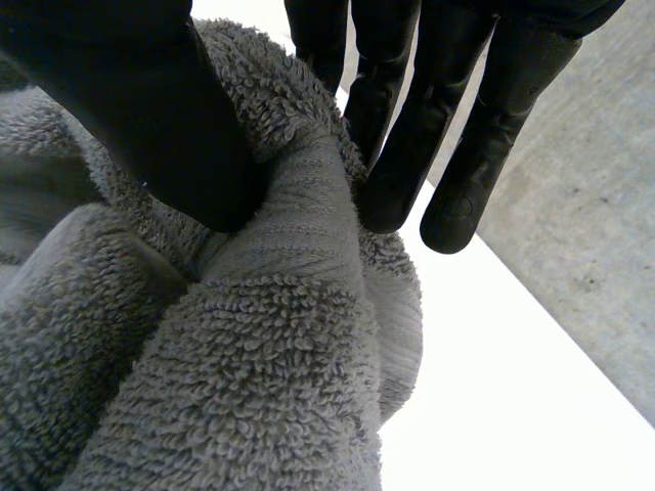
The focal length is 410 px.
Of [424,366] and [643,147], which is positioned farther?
[643,147]

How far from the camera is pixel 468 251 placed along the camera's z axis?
1.973ft

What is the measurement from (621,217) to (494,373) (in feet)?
1.115

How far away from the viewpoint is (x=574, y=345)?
1.942 feet

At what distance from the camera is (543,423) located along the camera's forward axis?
1.252 feet

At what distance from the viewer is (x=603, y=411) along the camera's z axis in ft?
1.587

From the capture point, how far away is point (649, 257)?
1.773 ft

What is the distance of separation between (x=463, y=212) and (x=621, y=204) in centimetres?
58.0

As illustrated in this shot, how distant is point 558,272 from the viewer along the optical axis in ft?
2.014

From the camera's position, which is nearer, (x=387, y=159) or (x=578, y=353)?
(x=387, y=159)

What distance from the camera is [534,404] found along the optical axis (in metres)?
0.397

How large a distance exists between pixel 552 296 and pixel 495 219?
14.8 centimetres

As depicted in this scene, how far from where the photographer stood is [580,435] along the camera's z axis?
1.341 ft

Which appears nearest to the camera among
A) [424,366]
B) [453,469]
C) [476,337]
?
[453,469]

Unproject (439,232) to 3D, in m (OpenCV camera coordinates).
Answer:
(0.034, -0.003, 0.120)

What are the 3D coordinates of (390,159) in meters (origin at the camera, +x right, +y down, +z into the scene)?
(0.020, -0.025, 0.122)

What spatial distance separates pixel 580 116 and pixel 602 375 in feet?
1.234
